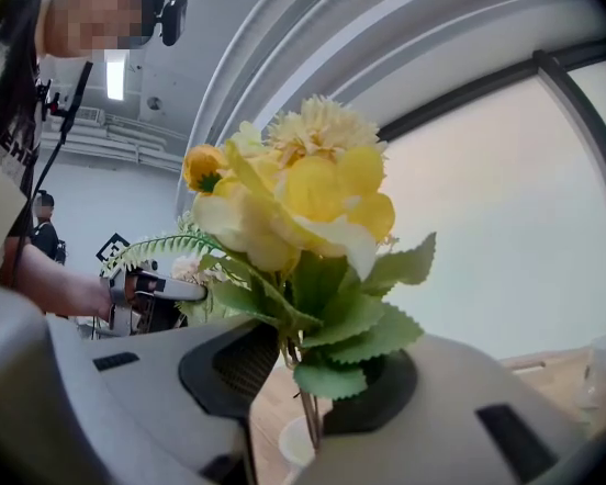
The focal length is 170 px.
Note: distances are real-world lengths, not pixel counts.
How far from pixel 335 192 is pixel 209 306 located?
9.69 inches

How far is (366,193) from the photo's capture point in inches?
3.42

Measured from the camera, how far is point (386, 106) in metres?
0.615

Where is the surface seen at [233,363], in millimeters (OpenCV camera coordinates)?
(-32, 58, 65)

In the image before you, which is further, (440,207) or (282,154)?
(440,207)

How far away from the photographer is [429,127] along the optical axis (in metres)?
0.637

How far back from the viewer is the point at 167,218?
2009 millimetres

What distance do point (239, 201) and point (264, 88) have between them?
3.185 feet

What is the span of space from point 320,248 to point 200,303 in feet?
0.774

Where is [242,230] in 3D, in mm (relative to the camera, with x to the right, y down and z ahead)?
(-31, -6, 80)

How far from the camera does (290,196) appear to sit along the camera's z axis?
8.1cm

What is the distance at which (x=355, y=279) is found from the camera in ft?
0.279

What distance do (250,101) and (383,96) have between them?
688mm

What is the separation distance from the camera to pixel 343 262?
0.087 meters

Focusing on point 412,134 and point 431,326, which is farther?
point 412,134

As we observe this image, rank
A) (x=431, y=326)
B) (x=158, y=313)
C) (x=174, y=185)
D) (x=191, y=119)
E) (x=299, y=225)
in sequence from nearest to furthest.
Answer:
(x=299, y=225) → (x=158, y=313) → (x=431, y=326) → (x=191, y=119) → (x=174, y=185)

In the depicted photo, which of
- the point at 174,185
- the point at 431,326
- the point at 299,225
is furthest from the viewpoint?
the point at 174,185

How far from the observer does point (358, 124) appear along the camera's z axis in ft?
0.284

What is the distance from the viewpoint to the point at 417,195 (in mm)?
719

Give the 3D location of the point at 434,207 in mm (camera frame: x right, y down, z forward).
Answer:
(621, -153, 663)

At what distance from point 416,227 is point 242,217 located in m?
0.874

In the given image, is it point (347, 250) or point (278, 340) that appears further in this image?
point (278, 340)

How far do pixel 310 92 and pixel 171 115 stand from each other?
1.972 meters
